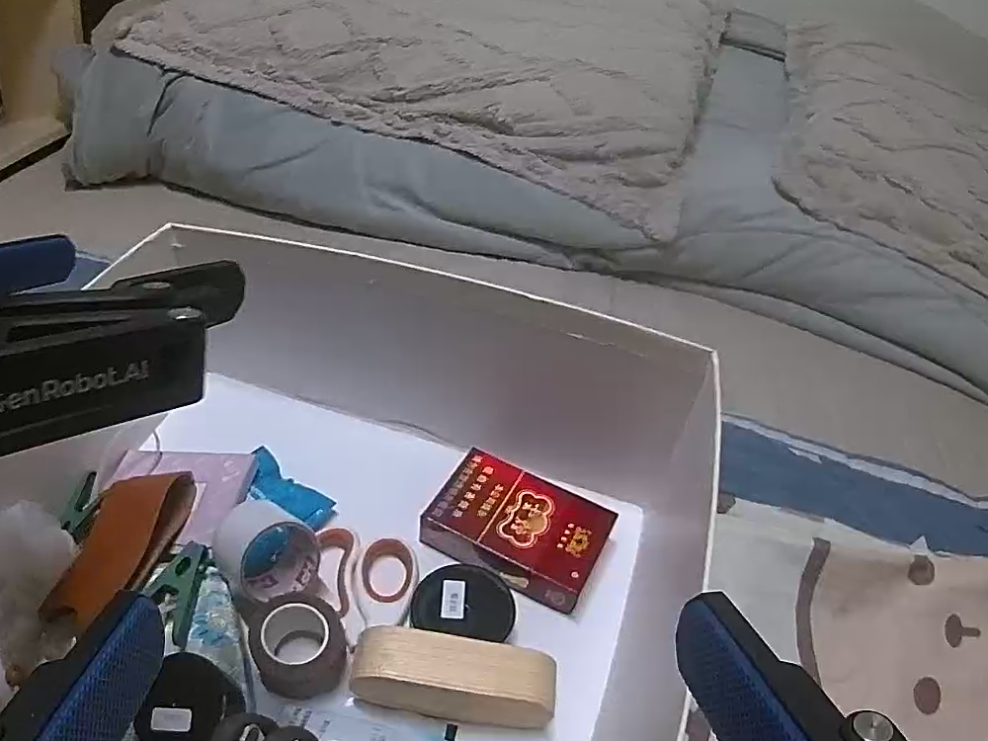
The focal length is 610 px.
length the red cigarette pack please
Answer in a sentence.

The actual length of the red cigarette pack is close to 8.5 cm.

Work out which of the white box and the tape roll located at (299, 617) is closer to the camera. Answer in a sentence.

Weighing the white box against the tape roll located at (299, 617) for camera distance, the nearer is the tape roll.

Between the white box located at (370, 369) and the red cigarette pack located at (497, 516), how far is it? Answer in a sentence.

Going straight from the red cigarette pack located at (497, 516) to the white box located at (370, 369) covers 11.0 cm.

